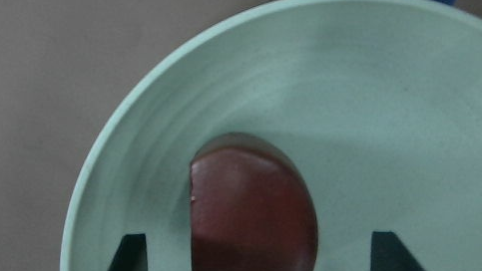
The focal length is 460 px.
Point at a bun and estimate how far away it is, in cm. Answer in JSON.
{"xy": [254, 233], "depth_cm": 15.4}
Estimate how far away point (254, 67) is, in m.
0.172
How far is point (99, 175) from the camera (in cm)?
16.1
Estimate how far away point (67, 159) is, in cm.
18.2
